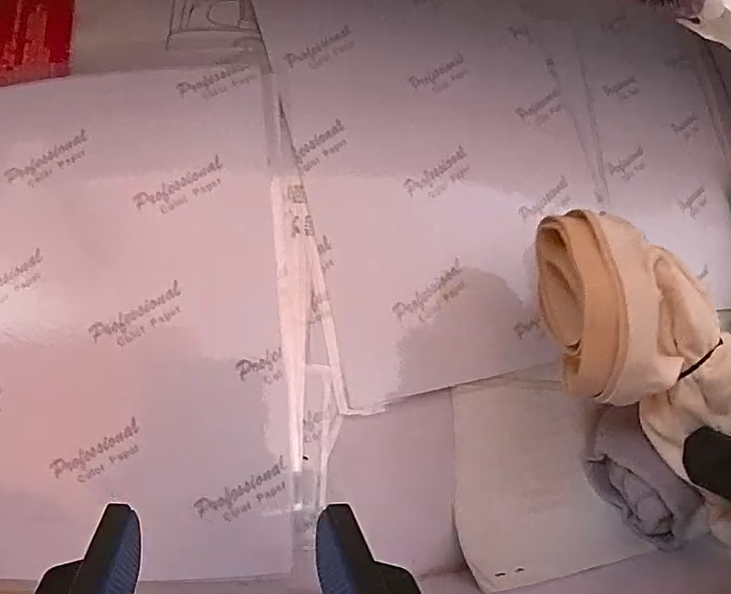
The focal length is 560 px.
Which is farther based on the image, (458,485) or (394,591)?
(458,485)

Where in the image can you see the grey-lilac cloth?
(630, 480)

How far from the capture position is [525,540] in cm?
21.2

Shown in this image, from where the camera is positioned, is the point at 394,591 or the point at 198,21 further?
the point at 198,21

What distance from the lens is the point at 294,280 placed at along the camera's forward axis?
7.68 inches

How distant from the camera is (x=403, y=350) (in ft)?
0.673

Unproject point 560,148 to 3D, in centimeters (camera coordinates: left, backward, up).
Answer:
(-9.2, -24.1, 6.8)

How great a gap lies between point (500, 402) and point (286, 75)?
153mm

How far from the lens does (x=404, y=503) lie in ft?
0.657

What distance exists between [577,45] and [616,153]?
0.205ft

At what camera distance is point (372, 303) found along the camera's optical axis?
20.3cm

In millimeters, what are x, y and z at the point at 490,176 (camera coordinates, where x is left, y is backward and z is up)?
(-54, -227, 50)

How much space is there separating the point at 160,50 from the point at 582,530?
0.874 feet

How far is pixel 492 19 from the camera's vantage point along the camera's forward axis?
0.807ft

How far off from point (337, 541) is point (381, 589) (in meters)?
0.016

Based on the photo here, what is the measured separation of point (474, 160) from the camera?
0.226 m

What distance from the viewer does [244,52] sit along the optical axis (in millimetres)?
203
